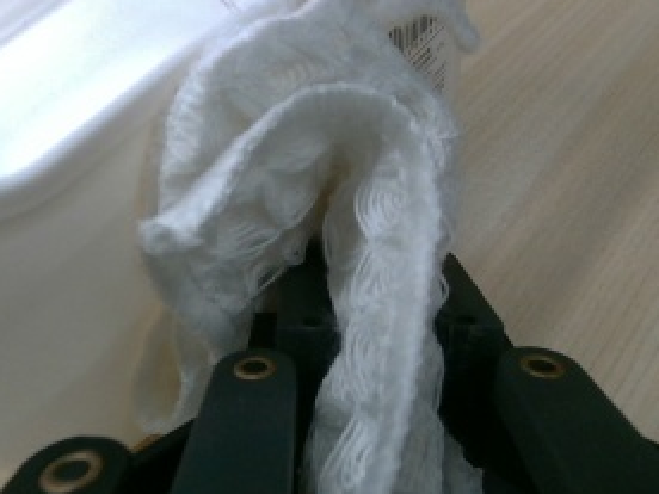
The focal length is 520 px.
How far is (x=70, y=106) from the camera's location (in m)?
0.204

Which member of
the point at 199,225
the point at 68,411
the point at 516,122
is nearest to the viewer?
the point at 199,225

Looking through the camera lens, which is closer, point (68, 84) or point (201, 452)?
point (201, 452)

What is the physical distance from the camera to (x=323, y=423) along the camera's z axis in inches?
2.74

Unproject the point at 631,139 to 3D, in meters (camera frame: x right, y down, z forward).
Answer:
(0.092, -0.033, 0.157)

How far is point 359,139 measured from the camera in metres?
0.078

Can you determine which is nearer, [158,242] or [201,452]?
[201,452]

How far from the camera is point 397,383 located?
68mm

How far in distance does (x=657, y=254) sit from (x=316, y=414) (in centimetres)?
11.1

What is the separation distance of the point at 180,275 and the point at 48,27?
0.710 ft

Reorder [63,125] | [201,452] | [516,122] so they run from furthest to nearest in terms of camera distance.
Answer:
[63,125], [516,122], [201,452]

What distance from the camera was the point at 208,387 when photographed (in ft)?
0.221

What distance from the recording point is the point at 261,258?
0.289 feet

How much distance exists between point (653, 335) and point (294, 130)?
0.104 meters

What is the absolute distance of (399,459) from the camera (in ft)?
0.215

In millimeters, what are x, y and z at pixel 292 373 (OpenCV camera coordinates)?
(-5, 17, 70)

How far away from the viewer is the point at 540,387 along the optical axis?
0.066m

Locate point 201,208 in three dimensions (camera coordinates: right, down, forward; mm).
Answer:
(-20, -6, 79)

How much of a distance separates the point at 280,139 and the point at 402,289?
29 mm

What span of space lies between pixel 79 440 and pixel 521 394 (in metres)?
0.055

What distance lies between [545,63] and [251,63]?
139 millimetres

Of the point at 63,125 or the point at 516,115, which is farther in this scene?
the point at 63,125

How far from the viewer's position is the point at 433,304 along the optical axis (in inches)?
2.97
